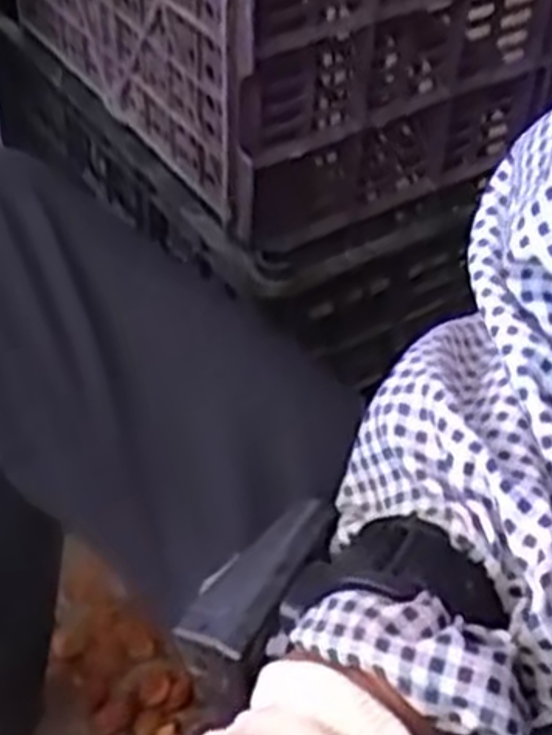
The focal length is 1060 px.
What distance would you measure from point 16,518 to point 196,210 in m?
0.279

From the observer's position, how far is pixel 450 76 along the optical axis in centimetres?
74.9

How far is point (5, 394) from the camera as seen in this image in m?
0.501

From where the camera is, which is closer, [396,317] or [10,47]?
[396,317]

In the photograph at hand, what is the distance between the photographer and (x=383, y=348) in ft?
2.640

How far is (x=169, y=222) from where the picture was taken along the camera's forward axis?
79.4cm

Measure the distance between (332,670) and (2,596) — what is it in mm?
312

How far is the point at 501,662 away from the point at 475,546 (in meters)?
0.047

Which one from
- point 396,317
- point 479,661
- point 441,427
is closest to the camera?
point 479,661

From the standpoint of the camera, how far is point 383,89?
0.715 metres

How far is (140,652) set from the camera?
81.4 cm

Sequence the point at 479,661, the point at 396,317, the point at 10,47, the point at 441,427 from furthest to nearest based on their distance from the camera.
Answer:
the point at 10,47 → the point at 396,317 → the point at 441,427 → the point at 479,661

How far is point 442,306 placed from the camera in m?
0.821

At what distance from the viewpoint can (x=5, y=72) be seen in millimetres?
935

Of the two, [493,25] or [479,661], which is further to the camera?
[493,25]

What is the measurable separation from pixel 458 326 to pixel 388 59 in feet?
1.073

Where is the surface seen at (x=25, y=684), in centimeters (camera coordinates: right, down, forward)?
(-13.7, 17.3, 60.0)

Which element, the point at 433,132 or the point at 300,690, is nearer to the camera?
the point at 300,690

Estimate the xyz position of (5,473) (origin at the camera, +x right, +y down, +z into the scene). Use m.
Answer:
(-0.128, 0.050, 0.510)

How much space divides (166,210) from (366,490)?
442 mm

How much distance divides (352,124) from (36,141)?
421mm

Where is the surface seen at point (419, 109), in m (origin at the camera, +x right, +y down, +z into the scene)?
(0.104, -0.186, 0.751)

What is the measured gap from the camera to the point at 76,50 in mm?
852
